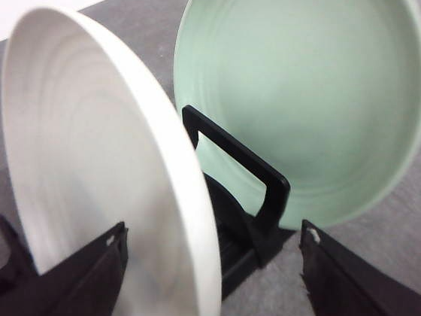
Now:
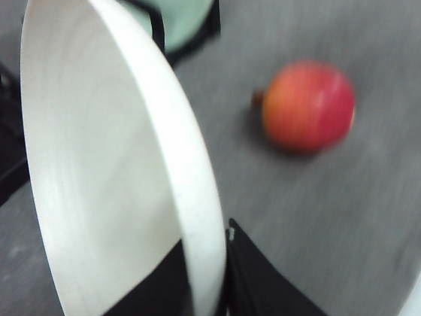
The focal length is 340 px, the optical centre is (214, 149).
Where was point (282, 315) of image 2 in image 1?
on the gripper
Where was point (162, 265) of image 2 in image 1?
on the gripper
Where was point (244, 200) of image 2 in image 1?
out of view
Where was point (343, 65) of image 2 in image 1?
out of view
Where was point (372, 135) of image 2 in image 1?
out of view
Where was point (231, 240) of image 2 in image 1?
on the gripper
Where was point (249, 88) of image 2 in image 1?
hidden
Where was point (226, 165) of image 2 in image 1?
out of view
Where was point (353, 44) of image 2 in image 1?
out of view
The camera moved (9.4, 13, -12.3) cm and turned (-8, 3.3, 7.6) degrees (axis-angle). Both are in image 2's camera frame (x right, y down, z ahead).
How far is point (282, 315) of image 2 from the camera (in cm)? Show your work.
In image 1: it moves with the camera, so can't triangulate
Depth ≈ 7.2 cm
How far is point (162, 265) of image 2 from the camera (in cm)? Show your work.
In image 1: it moves with the camera, so can't triangulate
Depth ≈ 9.3 cm
